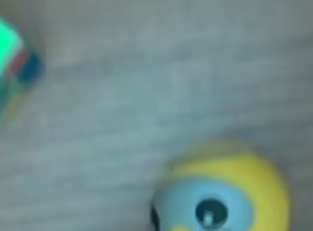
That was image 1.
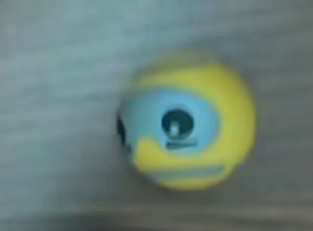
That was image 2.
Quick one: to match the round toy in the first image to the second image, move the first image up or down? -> up
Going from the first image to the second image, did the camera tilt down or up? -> down
